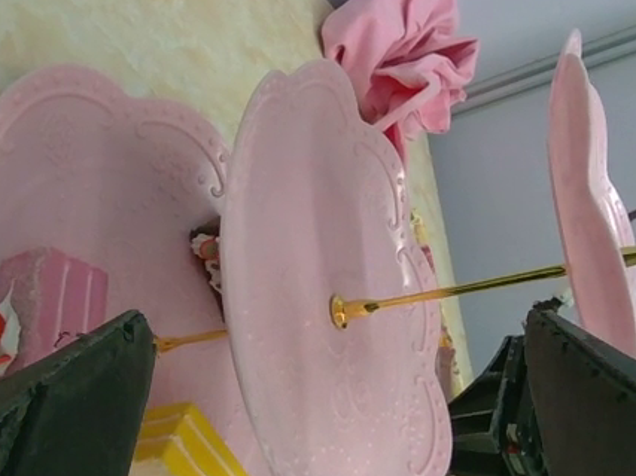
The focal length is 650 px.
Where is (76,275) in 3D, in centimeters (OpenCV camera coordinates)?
(-9.2, 1.4, 24.7)

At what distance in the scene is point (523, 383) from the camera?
1.624ft

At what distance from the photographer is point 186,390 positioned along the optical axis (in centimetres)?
32.3

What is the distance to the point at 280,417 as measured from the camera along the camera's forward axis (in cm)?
19.8

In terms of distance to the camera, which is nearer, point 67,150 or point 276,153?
point 276,153

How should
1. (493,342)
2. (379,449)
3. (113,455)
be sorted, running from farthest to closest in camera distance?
(493,342)
(379,449)
(113,455)

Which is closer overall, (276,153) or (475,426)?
(276,153)

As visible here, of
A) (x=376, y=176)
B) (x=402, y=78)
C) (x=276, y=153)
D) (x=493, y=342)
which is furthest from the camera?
(x=493, y=342)

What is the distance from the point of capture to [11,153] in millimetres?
259

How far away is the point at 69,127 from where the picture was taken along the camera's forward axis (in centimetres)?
29.1

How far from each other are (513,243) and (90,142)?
0.69m

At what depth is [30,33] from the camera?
0.982 ft

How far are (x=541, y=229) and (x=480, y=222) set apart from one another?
86 millimetres

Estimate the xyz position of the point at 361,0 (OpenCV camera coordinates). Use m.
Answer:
(0.043, -0.236, 0.637)

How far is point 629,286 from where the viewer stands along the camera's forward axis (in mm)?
156

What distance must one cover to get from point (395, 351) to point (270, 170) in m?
0.12

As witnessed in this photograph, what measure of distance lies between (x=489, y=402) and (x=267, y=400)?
347mm

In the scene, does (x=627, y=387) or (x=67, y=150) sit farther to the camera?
(x=67, y=150)

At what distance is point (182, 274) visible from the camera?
34.3 cm

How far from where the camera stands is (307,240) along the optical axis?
0.836 ft

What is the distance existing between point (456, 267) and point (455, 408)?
0.42m

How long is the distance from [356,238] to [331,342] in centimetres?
6.3

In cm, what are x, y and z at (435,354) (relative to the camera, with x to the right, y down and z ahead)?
(6.3, 6.2, 33.9)
